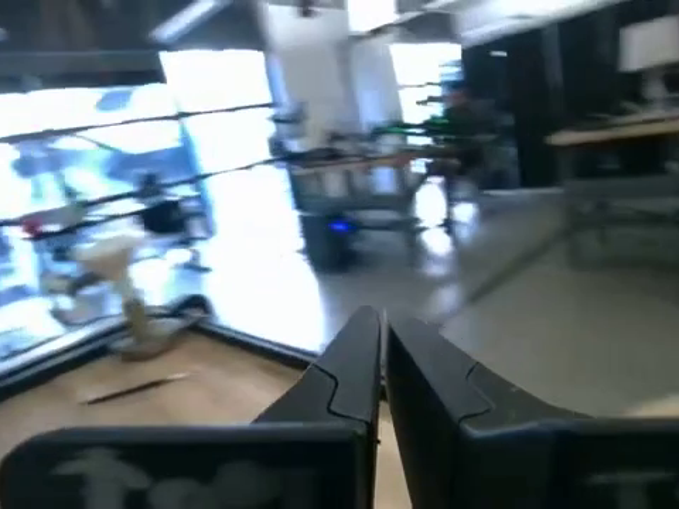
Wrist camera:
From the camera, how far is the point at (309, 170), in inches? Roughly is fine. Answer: 162
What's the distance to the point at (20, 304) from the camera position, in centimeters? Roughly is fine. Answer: 389
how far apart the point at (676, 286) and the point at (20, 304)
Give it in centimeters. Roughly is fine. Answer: 469
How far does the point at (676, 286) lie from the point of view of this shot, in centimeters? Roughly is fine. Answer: 229
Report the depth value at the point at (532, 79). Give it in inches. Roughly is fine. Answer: 166
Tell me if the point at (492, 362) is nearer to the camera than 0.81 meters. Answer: Nope.
